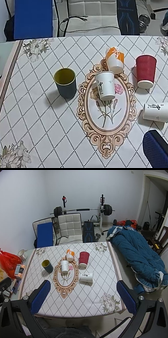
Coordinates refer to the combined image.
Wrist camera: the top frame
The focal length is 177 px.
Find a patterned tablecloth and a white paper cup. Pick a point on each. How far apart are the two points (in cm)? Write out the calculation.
Patterned tablecloth: pixel (57, 143), depth ≈ 57.0 cm
White paper cup: pixel (106, 85), depth ≈ 60.7 cm
Offset in the image plane ≈ 25.6 cm
Depth offset = 60.7 - 57.0 = 3.7 cm
Total distance = √(offset in the image plane² + depth offset²) = √(25.6² + 3.7²) = 25.9 cm
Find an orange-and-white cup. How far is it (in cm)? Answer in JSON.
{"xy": [114, 60], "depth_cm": 65.5}
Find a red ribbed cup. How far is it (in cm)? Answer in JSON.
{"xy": [145, 72], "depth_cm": 61.2}
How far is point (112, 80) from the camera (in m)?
0.62
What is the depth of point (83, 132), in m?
0.58
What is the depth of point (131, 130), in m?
0.56
